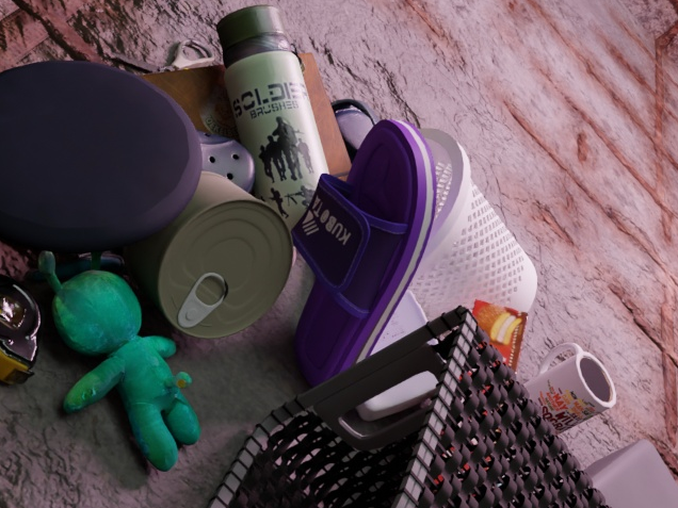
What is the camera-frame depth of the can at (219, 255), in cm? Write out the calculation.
Edge pixels: (272, 207), (163, 317)
True size across the view ≈ 13.2 cm
Size in the image = √((272 − 163)² + (317 − 207)²) = 155 px
Focal length ≈ 980 px
Depth = focal length × true size / size in the image = 980 × 13.2 / 155 = 83.5 cm
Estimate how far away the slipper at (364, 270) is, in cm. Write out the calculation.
Edge pixels: (419, 132), (296, 359)
True size across the view ≈ 22.8 cm
Size in the image = √((419 − 296)² + (359 − 132)²) = 258 px
Depth = focal length × true size / size in the image = 980 × 22.8 / 258 = 86.6 cm
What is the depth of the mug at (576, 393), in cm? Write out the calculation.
Edge pixels: (550, 350), (599, 414)
True size across the view ≈ 10.0 cm
Size in the image = √((599 − 550)² + (414 − 350)²) = 81 px
Depth = focal length × true size / size in the image = 980 × 10.0 / 81 = 121.0 cm
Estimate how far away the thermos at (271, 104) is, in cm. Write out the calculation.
Edge pixels: (238, 10), (294, 225)
True size across the view ≈ 21.6 cm
Size in the image = √((294 − 238)² + (225 − 10)²) = 222 px
Depth = focal length × true size / size in the image = 980 × 21.6 / 222 = 95.4 cm
